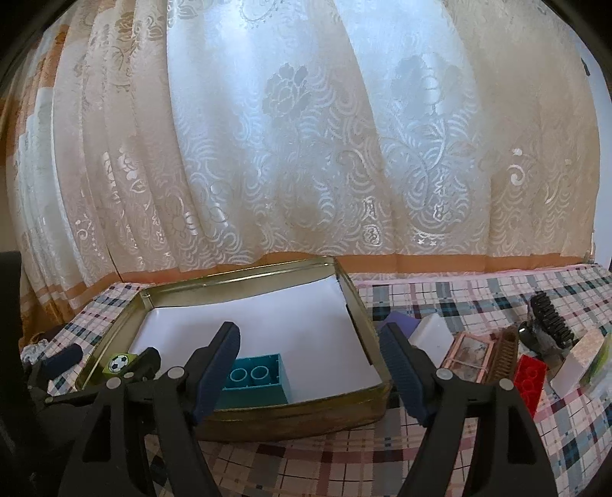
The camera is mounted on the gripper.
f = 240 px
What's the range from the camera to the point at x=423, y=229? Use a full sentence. The camera's distance to the point at x=423, y=229 comes out to 28.7 cm.
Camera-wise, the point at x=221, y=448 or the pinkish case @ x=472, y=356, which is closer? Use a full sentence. Depth-wise, of the point at x=221, y=448 and the pinkish case @ x=472, y=356, the nearer is the point at x=221, y=448.
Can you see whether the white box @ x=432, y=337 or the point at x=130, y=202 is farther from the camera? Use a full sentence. From the camera's viewpoint, the farther of the white box @ x=432, y=337 and the point at x=130, y=202 is the point at x=130, y=202.
